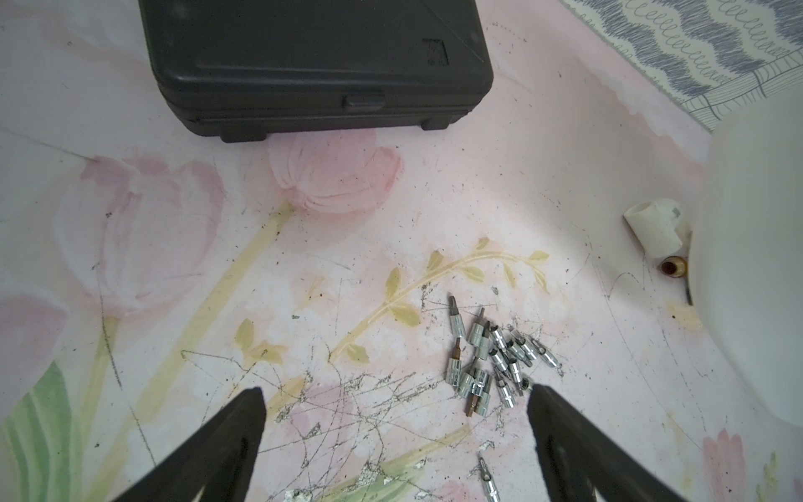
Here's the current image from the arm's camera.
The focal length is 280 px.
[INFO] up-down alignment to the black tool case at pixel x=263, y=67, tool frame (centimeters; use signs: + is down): -10.0
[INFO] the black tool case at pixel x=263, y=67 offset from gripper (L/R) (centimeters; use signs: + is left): 7.5
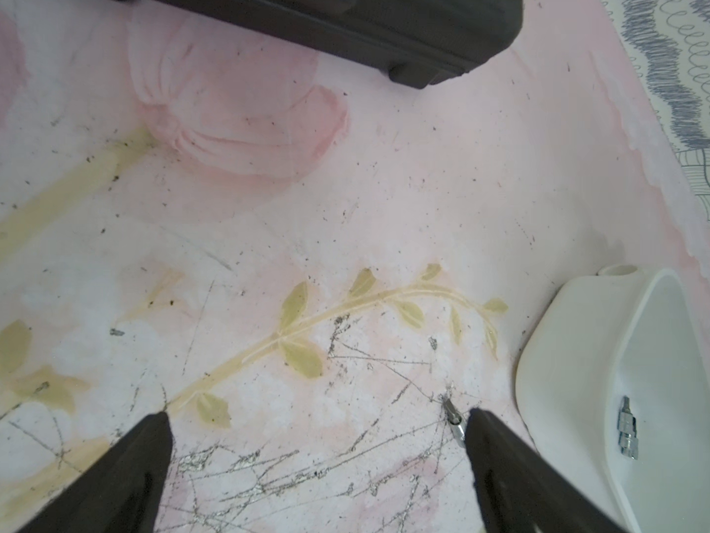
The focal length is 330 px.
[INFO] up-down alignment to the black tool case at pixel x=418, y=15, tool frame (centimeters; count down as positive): -10.6
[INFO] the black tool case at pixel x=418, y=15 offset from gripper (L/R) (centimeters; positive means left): -4.4
